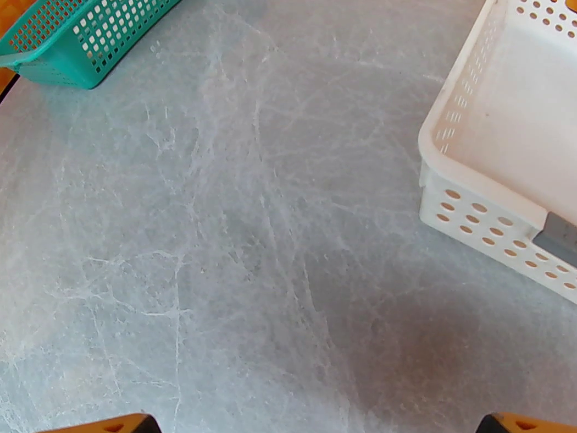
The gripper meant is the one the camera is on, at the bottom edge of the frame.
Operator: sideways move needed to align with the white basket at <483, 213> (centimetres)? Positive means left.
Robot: -8.2
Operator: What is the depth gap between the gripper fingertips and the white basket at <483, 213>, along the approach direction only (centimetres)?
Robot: 9.8
